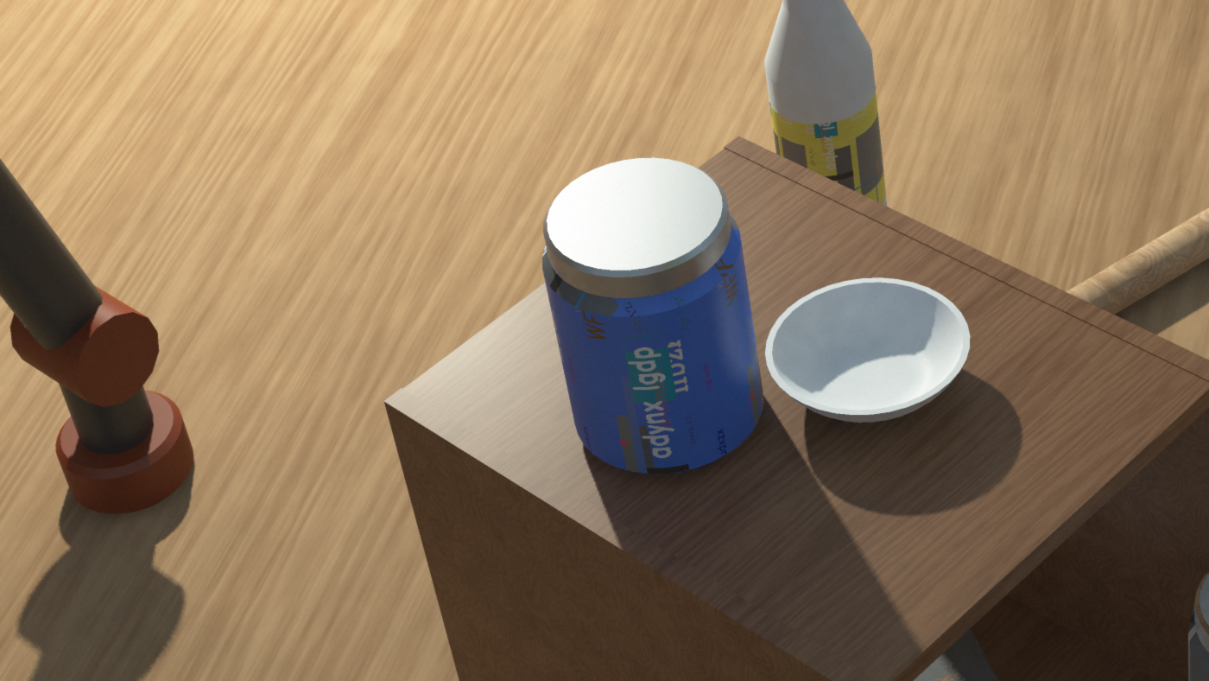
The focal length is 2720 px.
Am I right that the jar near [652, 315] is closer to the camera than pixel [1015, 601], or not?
Yep
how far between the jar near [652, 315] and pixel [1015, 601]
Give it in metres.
0.36 metres
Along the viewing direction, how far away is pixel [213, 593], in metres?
1.47 metres
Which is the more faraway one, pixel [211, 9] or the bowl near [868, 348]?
Pixel [211, 9]
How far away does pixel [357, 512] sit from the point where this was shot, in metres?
1.50 metres
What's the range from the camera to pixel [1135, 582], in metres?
1.28 metres
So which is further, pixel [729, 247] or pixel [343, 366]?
Pixel [343, 366]
